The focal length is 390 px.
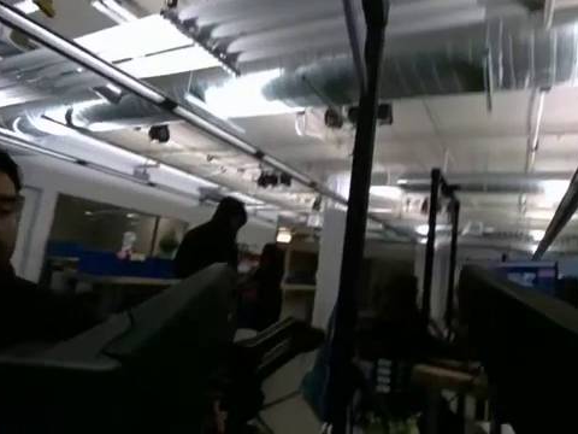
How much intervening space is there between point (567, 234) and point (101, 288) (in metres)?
5.29

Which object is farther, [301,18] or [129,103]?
[129,103]

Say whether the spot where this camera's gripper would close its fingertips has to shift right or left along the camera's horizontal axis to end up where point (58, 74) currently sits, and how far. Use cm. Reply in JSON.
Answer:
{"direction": "left", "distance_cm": 207.4}

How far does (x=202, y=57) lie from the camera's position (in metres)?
2.91

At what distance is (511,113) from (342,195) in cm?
242.0

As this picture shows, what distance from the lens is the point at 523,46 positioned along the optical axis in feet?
7.10

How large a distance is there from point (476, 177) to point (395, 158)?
39.38 inches

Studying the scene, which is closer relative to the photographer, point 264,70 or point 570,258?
point 264,70

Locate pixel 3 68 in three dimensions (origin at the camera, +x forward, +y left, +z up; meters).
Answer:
(3.622, 2.554, 1.332)

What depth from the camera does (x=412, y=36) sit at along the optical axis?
2309 mm

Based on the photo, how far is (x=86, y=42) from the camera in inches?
114.88

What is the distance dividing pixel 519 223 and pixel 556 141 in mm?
1357

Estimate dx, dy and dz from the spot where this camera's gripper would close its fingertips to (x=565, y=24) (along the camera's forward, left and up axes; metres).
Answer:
(1.884, -1.473, 1.054)

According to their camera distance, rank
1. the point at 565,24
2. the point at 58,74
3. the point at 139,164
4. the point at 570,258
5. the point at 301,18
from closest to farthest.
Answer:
the point at 565,24 → the point at 301,18 → the point at 58,74 → the point at 570,258 → the point at 139,164

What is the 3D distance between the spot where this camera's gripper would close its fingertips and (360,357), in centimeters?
221.7

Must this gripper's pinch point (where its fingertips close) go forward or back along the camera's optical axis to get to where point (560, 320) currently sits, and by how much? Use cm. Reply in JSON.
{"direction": "back", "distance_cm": 3.9}

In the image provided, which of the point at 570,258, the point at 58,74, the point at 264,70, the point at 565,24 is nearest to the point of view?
the point at 565,24

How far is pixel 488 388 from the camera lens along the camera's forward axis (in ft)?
5.43

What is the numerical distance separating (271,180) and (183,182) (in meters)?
1.24

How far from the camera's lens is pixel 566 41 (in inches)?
81.64

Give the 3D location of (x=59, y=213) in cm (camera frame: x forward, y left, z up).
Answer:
(515.9, 292.6, 4.0)

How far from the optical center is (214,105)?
140.38 inches

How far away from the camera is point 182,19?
2663 mm

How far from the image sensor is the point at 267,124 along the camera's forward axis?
4.22 metres

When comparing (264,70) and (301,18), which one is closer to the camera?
(301,18)

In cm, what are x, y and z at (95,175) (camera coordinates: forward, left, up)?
(537.4, 257.8, 55.8)

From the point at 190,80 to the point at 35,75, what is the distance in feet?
5.11
